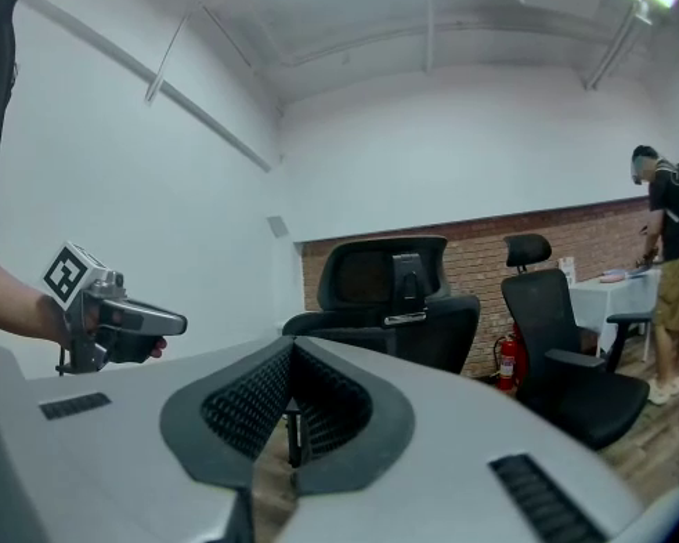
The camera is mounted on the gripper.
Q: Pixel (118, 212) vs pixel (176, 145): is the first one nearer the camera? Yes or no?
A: yes
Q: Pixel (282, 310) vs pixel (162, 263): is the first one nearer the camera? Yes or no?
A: no
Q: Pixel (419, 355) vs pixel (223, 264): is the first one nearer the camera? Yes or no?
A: yes
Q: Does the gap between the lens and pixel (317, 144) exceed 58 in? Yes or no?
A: yes
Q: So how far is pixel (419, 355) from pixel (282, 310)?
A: 59.2 in
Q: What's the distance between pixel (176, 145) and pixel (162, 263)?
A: 26.6 in
